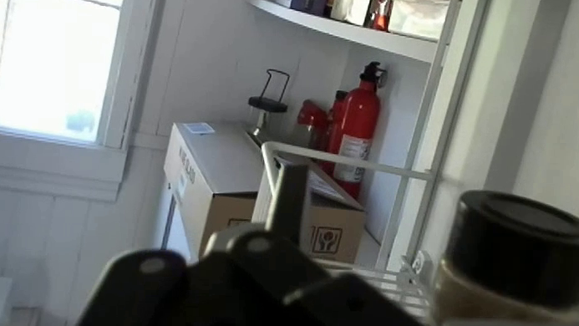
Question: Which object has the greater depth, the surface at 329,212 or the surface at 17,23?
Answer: surface at 17,23

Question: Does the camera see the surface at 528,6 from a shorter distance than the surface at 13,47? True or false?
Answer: true

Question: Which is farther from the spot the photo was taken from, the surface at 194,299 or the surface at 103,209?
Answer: surface at 103,209

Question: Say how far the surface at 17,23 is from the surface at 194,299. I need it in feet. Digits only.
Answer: 4.5

